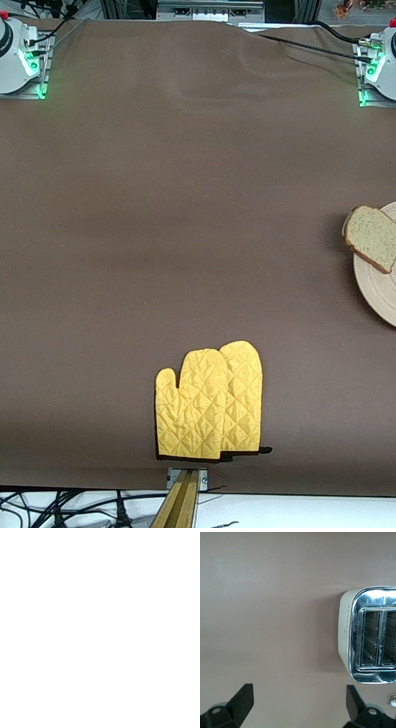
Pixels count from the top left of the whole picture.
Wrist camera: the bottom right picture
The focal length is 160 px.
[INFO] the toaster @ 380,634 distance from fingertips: 29.0 cm.
